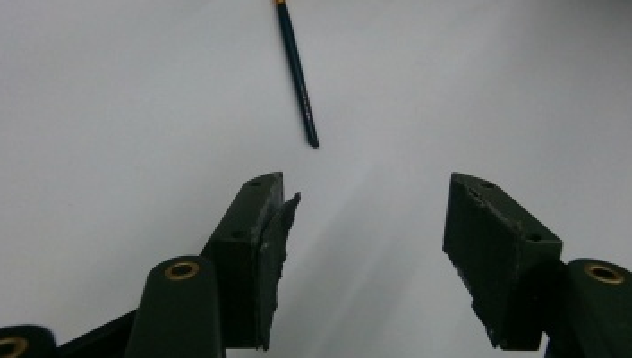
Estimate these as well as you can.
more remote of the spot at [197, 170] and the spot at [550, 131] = the spot at [550, 131]
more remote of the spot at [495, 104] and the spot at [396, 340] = the spot at [495, 104]
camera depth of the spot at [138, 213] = 18.0 centimeters
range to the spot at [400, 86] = 23.2 centimeters
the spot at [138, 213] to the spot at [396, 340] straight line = 12.7 centimeters
